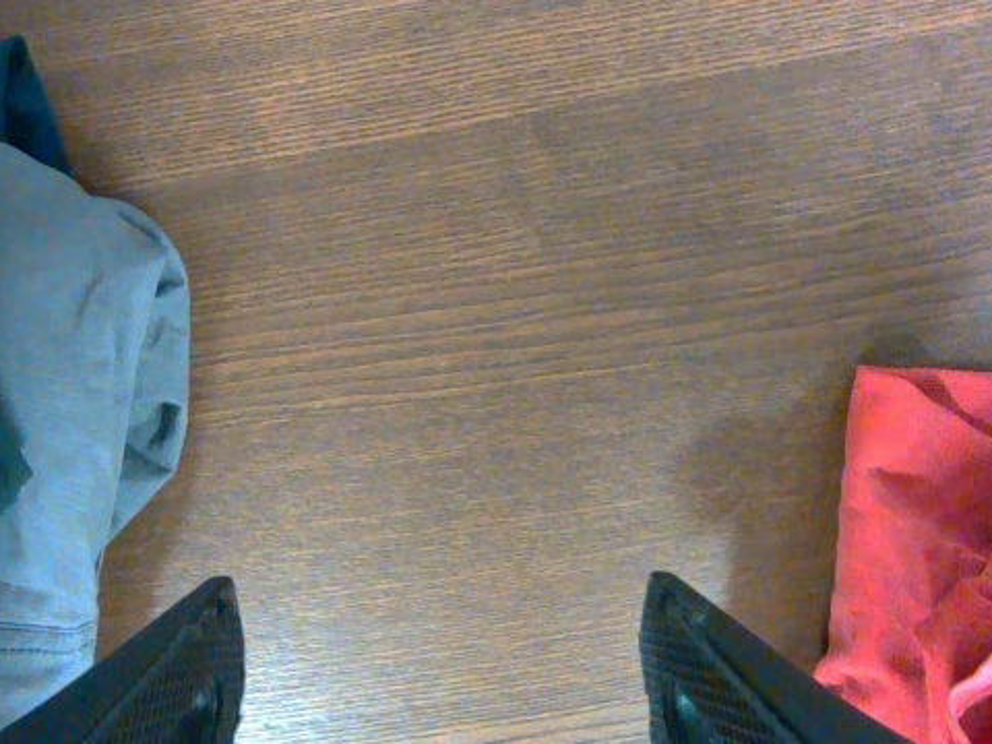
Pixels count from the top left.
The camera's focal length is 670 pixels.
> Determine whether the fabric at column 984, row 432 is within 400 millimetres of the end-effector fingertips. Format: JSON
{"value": true}
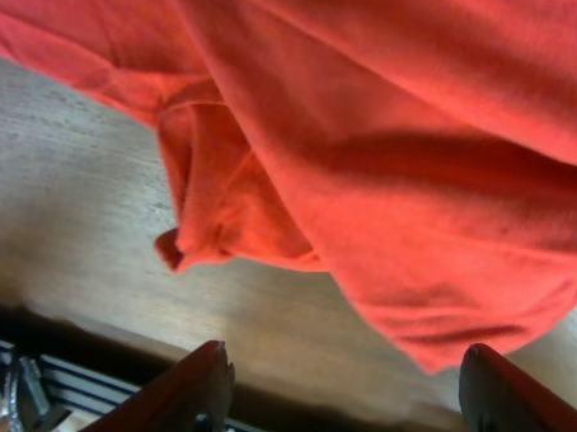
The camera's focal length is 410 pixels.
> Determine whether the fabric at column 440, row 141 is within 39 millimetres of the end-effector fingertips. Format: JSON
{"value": false}
